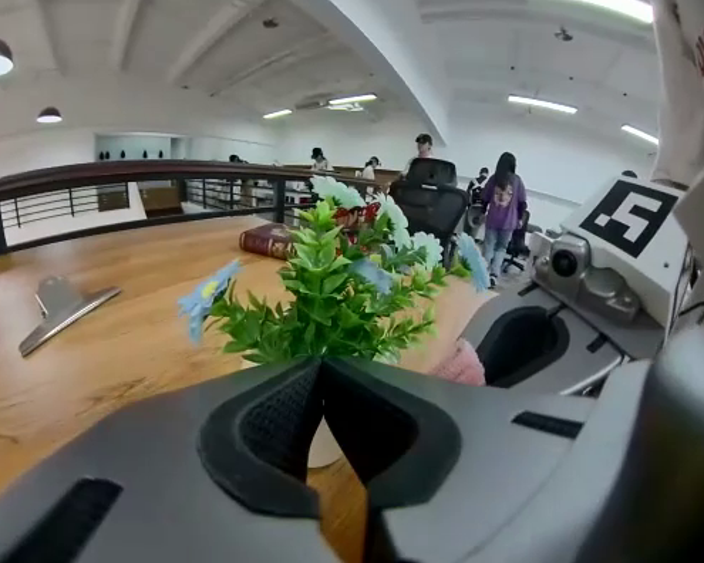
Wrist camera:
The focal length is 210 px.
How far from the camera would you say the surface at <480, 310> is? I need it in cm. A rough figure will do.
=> About 15 cm
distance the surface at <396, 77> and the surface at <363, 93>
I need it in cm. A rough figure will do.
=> About 274 cm
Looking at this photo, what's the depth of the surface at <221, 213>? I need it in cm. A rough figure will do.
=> About 77 cm
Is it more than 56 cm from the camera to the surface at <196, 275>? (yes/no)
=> No
